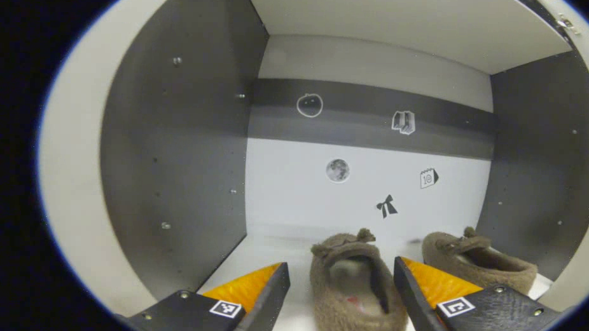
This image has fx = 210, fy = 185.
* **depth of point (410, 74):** 0.30 m
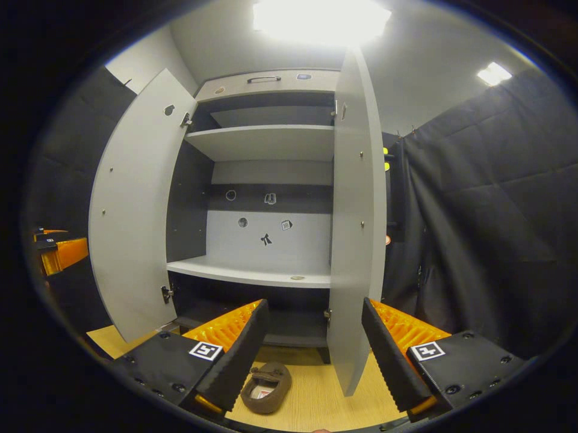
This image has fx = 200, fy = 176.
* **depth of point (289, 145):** 0.62 m
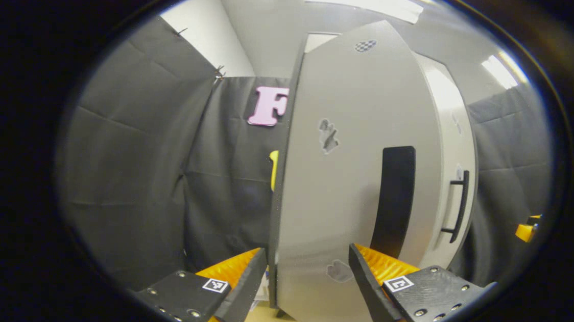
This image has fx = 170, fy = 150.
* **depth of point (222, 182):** 0.94 m
